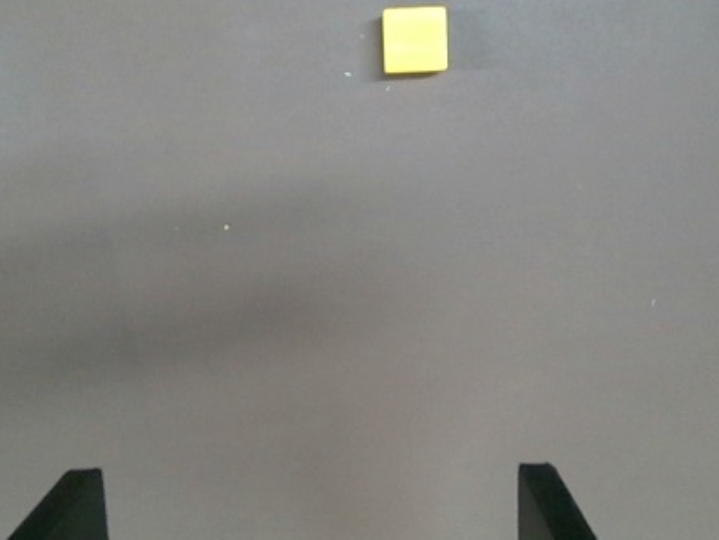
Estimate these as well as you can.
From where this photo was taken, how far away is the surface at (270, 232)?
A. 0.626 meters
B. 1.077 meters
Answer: A.
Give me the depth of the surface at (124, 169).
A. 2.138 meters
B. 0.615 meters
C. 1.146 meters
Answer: B.
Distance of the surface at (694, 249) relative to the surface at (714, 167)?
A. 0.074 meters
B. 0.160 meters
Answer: A.
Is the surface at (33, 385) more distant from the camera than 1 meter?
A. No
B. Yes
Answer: A.
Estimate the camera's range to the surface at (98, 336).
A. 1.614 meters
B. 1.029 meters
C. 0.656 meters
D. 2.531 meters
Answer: C.
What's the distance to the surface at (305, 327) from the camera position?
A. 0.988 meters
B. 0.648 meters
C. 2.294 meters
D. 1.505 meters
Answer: B.
